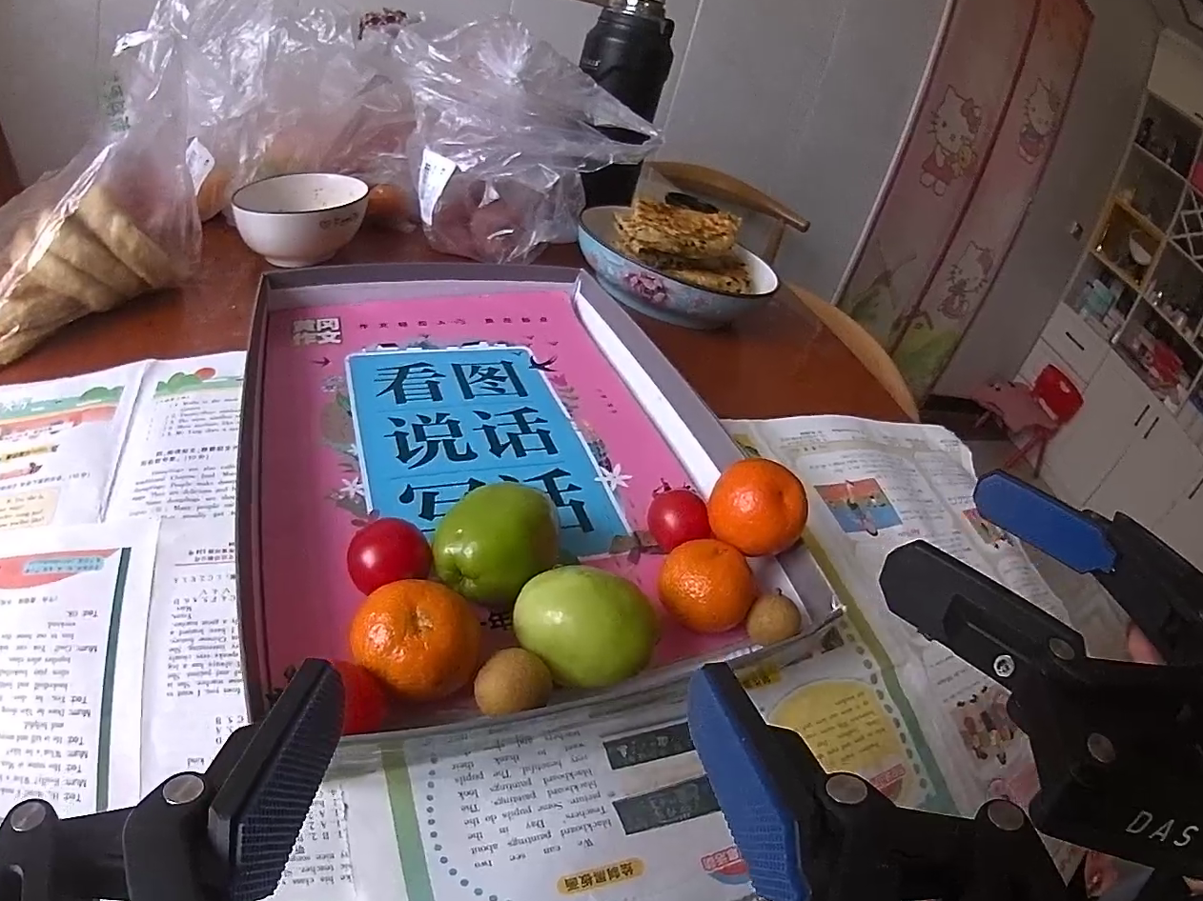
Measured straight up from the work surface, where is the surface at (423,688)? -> Around 0.033 m.
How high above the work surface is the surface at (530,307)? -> Around 0.016 m.
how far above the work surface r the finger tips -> Around 0.083 m.
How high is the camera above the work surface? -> Around 0.200 m.
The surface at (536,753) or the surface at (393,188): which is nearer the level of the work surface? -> The surface at (536,753).
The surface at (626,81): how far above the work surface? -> Around 0.176 m.
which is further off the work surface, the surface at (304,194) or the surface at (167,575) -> The surface at (304,194).
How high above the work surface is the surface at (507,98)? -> Around 0.145 m.
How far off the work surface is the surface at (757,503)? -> Around 0.060 m.
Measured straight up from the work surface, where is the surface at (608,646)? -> Around 0.042 m.
